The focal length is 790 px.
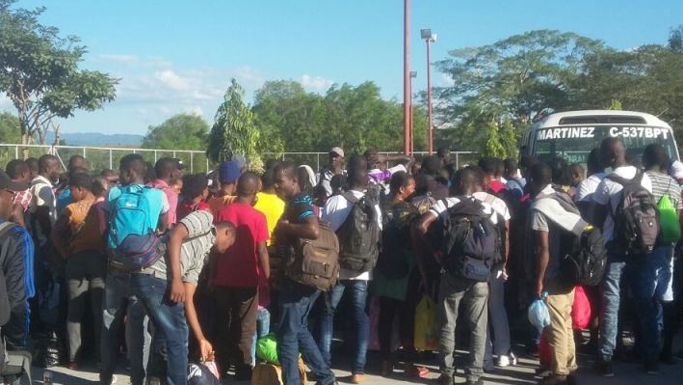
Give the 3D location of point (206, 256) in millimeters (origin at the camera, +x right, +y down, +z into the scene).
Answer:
(-1046, 493, 6139)

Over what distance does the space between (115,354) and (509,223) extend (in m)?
3.75

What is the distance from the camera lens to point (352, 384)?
685 centimetres

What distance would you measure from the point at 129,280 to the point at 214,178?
2.79 meters

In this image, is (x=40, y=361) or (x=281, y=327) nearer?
(x=281, y=327)

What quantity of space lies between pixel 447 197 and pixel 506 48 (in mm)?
53090

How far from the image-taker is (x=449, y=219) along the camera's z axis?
640cm

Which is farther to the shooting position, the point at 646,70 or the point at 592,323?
the point at 646,70

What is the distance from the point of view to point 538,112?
54.9 meters

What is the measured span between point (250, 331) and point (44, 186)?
2950mm

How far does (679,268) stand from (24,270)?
5908 millimetres

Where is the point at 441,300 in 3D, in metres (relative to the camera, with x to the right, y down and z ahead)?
(0.84, 0.90, 6.56)

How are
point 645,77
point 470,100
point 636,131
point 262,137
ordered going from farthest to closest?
point 470,100 → point 645,77 → point 262,137 → point 636,131

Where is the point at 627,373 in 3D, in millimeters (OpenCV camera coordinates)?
(2550, 1613, 7007)

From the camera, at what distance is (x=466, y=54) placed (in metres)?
58.6

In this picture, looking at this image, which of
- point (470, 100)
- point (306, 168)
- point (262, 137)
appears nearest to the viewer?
point (306, 168)

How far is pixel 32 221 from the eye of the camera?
785cm

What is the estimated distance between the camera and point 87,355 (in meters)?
7.70

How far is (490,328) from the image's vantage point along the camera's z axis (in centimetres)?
754

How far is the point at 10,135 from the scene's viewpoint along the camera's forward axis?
170ft

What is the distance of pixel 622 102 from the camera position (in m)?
47.8

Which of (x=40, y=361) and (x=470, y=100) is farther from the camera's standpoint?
(x=470, y=100)

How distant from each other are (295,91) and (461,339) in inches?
2216
